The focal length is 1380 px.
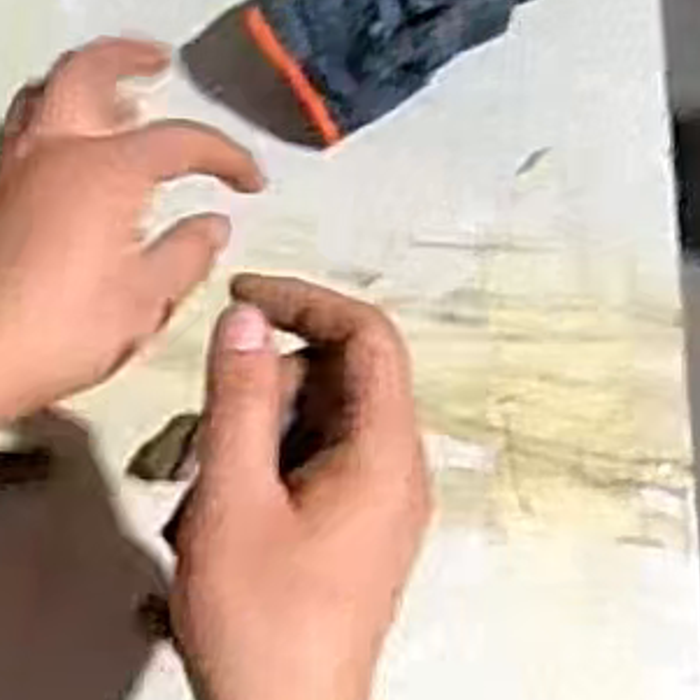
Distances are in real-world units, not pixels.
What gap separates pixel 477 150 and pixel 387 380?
0.223m

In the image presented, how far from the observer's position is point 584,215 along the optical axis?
576 millimetres

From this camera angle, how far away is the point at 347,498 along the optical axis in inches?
14.54

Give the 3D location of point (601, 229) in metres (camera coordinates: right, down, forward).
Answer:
(0.104, -0.051, 0.573)

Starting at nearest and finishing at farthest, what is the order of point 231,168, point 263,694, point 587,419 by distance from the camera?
point 263,694
point 231,168
point 587,419

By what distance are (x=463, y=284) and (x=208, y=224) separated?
0.134m

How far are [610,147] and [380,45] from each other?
0.356 ft

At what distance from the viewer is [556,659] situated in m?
0.507

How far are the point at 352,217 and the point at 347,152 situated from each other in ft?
0.094

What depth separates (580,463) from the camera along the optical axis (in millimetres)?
538

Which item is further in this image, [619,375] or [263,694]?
[619,375]

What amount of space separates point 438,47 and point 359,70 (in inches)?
1.41

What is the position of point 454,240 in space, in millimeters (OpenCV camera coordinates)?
(44, -46, 577)

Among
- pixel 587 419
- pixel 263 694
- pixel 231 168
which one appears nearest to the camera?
pixel 263 694

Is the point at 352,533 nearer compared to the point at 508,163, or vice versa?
the point at 352,533

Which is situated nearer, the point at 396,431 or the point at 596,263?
the point at 396,431

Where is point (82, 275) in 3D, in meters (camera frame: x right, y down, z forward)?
(-0.083, -0.023, 0.424)

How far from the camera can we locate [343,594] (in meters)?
0.366

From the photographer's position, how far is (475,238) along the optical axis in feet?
1.891

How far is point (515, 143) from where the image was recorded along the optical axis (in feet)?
1.933

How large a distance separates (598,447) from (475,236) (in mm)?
102

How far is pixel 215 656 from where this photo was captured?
1.180 feet

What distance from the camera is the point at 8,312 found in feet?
1.343
